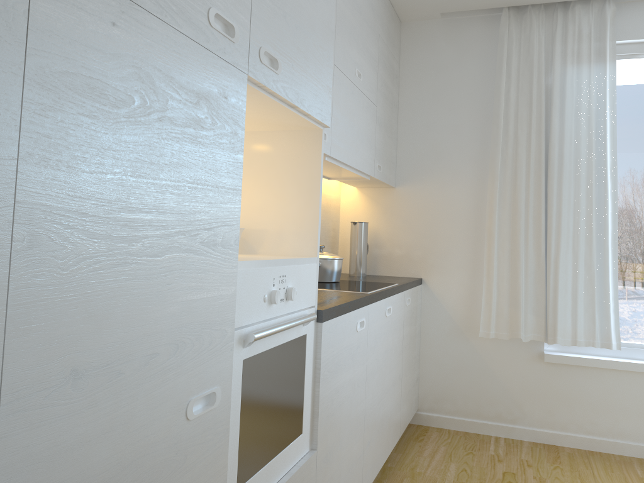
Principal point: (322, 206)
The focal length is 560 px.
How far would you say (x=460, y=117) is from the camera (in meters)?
3.68

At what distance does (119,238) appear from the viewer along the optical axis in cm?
88

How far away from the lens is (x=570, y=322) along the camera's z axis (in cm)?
327

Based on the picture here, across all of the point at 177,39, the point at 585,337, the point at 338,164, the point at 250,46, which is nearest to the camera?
the point at 177,39

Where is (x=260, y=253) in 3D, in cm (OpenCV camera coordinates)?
(-21, 16, 188)

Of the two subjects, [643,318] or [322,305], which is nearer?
[322,305]

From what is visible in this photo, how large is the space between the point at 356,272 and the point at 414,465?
1182 millimetres

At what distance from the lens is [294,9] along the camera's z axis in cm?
154

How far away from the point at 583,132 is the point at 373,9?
4.80 ft

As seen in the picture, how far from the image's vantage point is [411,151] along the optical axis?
3.78m

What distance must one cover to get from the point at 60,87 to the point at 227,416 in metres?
0.79

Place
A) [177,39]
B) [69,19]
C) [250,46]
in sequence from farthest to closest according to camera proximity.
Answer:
[250,46], [177,39], [69,19]

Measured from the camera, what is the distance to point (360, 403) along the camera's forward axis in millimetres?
2269

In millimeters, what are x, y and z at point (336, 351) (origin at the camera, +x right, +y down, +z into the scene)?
(50, 511, 1954)

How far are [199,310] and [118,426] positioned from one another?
0.27 meters

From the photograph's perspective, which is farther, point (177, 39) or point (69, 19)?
point (177, 39)

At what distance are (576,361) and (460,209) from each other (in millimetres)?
1137

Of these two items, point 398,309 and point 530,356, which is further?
point 530,356

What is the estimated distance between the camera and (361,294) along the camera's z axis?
2390 mm

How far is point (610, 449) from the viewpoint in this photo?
325 cm

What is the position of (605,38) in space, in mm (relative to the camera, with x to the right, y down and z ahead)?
(1712, -1017, 3363)

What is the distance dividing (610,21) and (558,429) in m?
2.50

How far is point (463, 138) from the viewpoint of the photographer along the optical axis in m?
3.67
